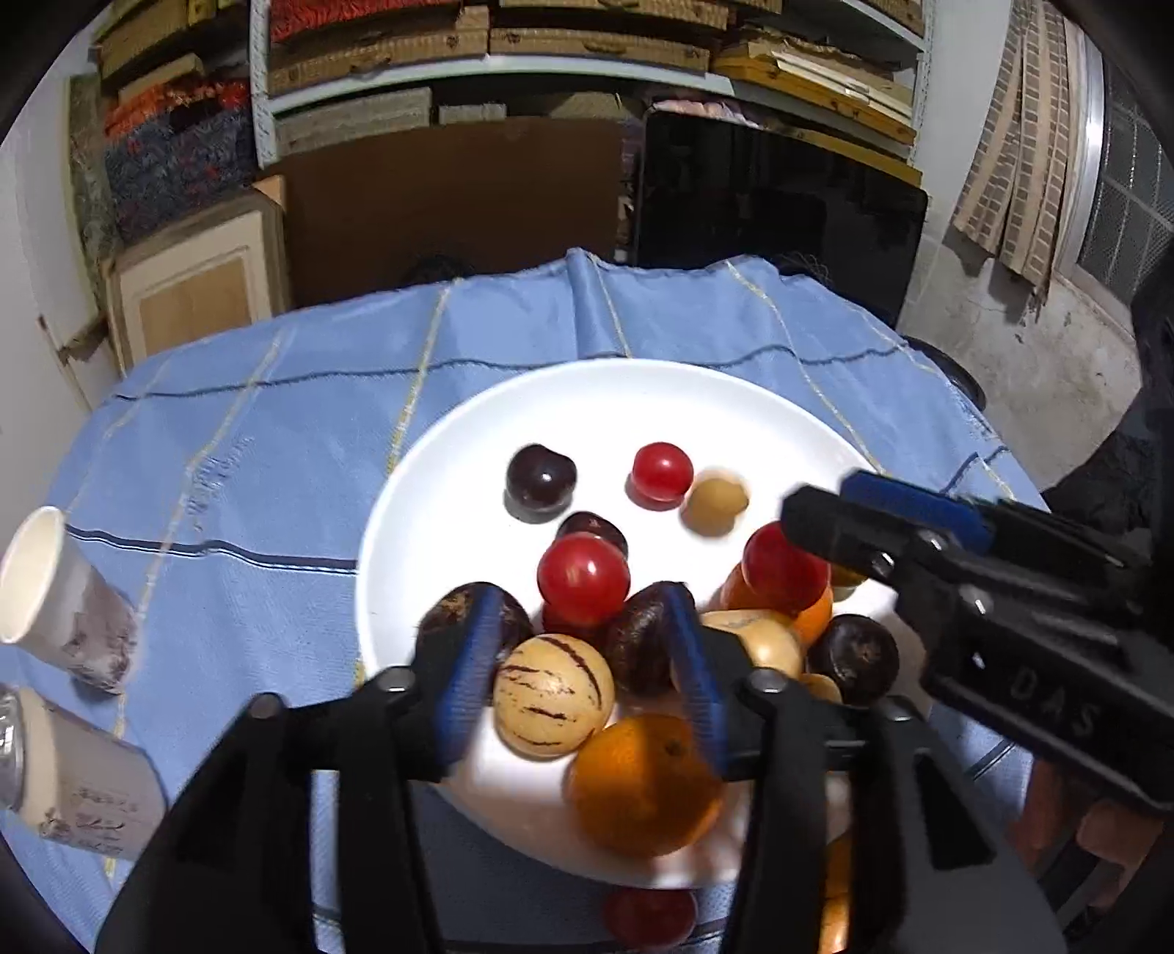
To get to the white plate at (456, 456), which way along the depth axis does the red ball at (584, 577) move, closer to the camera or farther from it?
Farther.
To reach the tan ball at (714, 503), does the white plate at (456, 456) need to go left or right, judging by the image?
Right.
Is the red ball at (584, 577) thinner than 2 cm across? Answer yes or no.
No.
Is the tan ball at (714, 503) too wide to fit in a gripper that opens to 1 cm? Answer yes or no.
Yes.
